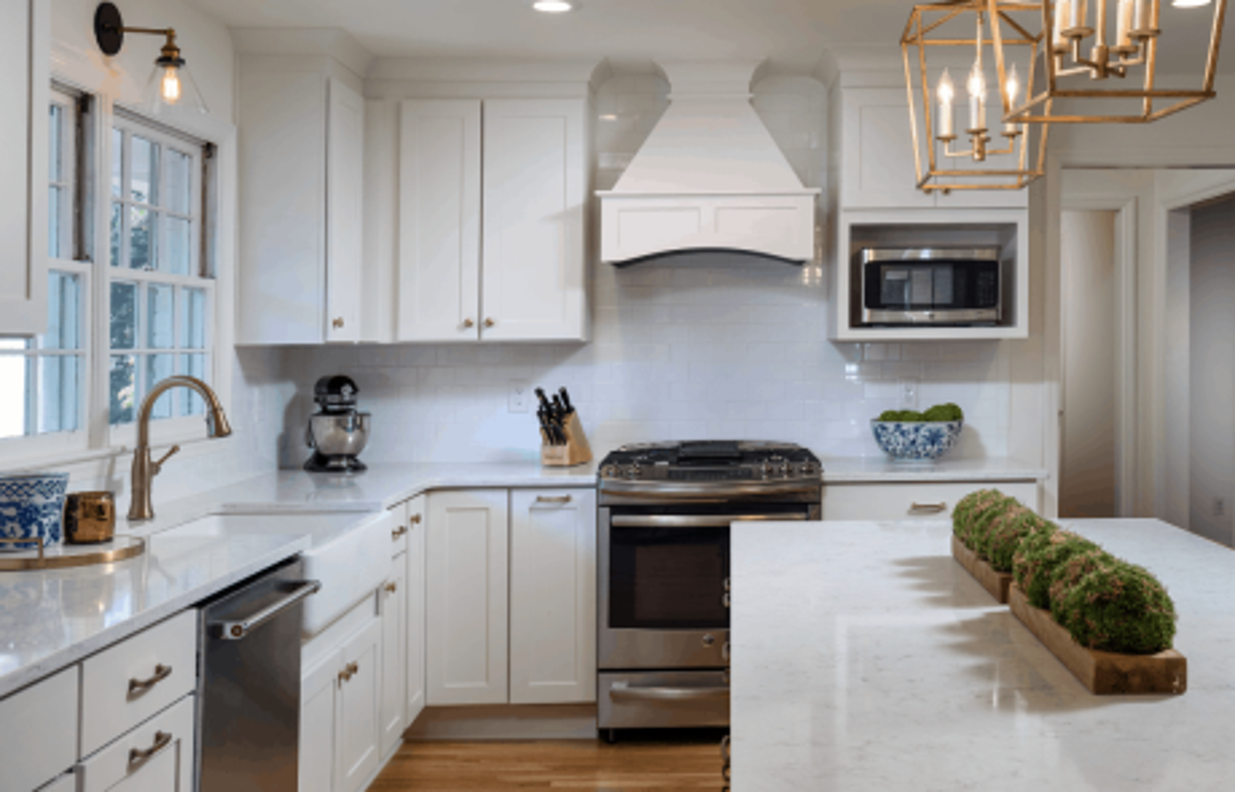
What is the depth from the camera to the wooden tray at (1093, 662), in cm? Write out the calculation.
Edges: (1011, 610), (1186, 684)
Real size across the view ~ 22.6 cm
Size in pixels = sqrt((1186 - 1011)**2 + (684 - 610)**2) = 190 px
Focal length ~ 1000 px
Depth = focal length * real size / size in pixels = 1000 * 22.6 / 190 = 118.9 cm
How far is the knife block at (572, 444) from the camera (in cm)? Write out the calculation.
Edges: (569, 413), (569, 466)
Real size across the view ~ 20.1 cm
Size in pixels = 466 - 413 = 53 px
Depth = focal length * real size / size in pixels = 1000 * 20.1 / 53 = 379.2 cm
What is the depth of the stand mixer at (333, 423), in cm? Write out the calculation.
Edges: (345, 375), (334, 471)
Real size across the view ~ 36.1 cm
Size in pixels = sqrt((345 - 334)**2 + (471 - 375)**2) = 97 px
Depth = focal length * real size / size in pixels = 1000 * 36.1 / 97 = 372.2 cm
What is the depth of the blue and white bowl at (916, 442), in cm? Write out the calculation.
Edges: (872, 432), (960, 433)
Real size across the view ~ 33.4 cm
Size in pixels = sqrt((960 - 872)**2 + (433 - 432)**2) = 88 px
Depth = focal length * real size / size in pixels = 1000 * 33.4 / 88 = 379.5 cm
